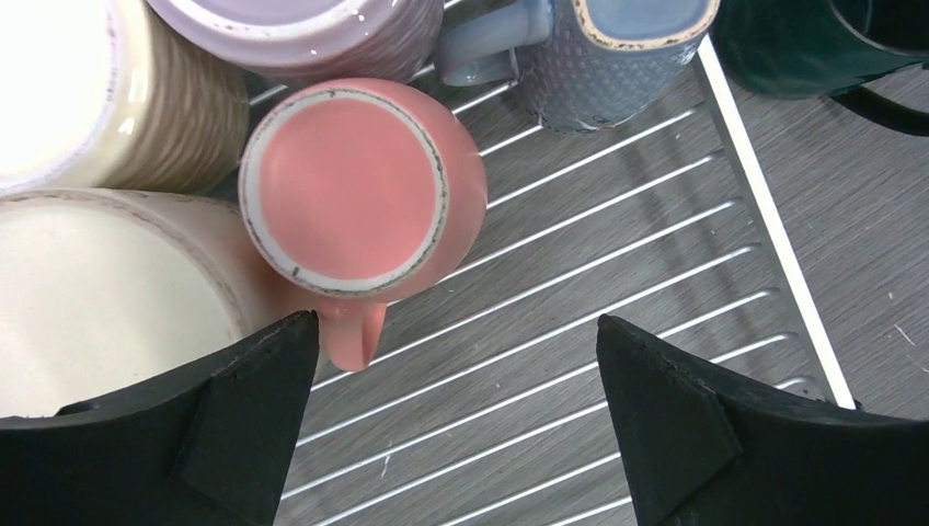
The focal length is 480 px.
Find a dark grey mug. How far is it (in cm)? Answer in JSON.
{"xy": [595, 54], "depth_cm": 14.0}
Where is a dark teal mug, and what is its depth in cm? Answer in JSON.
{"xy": [801, 48], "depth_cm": 20.0}
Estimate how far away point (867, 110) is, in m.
0.236
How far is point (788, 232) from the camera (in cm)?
26.7
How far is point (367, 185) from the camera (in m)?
0.129
